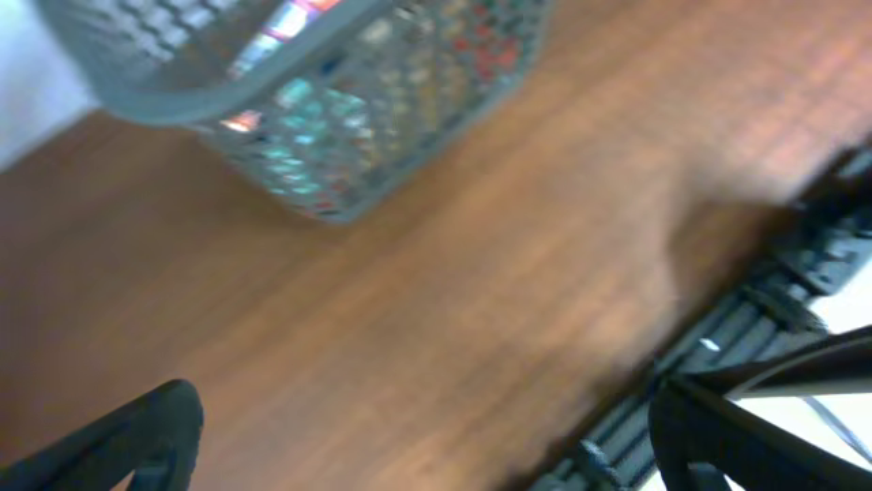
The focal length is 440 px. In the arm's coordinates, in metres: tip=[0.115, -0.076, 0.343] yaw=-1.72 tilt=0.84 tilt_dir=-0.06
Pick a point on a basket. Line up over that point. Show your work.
Basket: pixel (329, 109)
Spot straight below the gripper: (468, 421)
Error right in the picture ~ -0.097 m
Error up in the picture ~ 0.213 m
Picture right, in the arm's axes = (cos(yaw), sin(yaw)) = (cos(-1.72), sin(-1.72)) = (-0.149, -0.989)
Picture up, in the arm's axes = (-sin(yaw), cos(yaw)) = (0.989, -0.149)
Move = error right * picture right + error up * picture up = -0.097 * (-0.149, -0.989) + 0.213 * (0.989, -0.149) = (0.225, 0.064) m
New position = tip + move = (0.115, -0.076) + (0.225, 0.064) = (0.340, -0.012) m
Distance to move = sqrt(0.225**2 + 0.064**2) = 0.234 m
Lined up before moving (within 0.02 m)? 0.234 >= 0.02, so no
